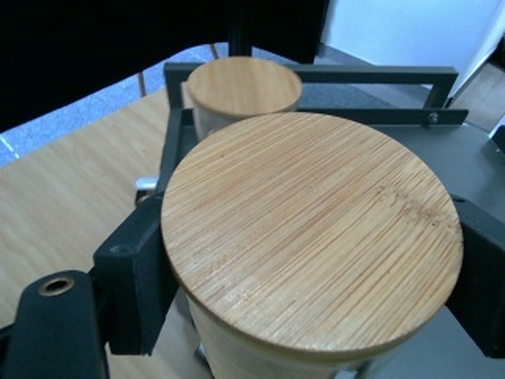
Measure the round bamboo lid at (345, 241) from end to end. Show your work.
Real size ≈ 5.4 cm
Edges: (165, 202), (459, 267)
Size in the image = sqrt((459 - 165)^2 + (267 - 202)^2) = 301 px
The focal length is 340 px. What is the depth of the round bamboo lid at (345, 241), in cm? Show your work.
Distance from the camera = focal length * real size / size in the image = 340 * 5.4 / 301 = 6.1 cm
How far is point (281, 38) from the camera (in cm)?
139.0
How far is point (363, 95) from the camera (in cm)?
168.7
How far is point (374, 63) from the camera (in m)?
1.743
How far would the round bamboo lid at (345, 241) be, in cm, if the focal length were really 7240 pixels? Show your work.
Distance from the camera = focal length * real size / size in the image = 7240 * 5.4 / 301 = 129.9 cm
